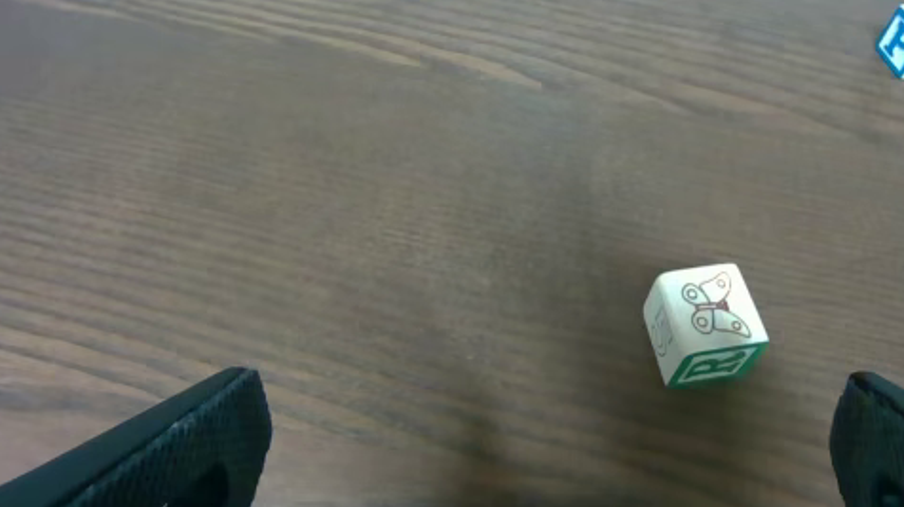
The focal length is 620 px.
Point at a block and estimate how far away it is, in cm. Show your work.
Pixel: (699, 310)
Edges: (687, 270), (721, 379)
Span in the image = √((721 - 687)² + (379 - 270)²) = 114 px
True span ≈ 3.9 cm
Depth = focal length × true span / span in the image = 620 × 3.9 / 114 = 21.2 cm
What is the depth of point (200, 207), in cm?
25.0
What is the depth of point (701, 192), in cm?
27.5
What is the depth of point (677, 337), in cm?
20.1
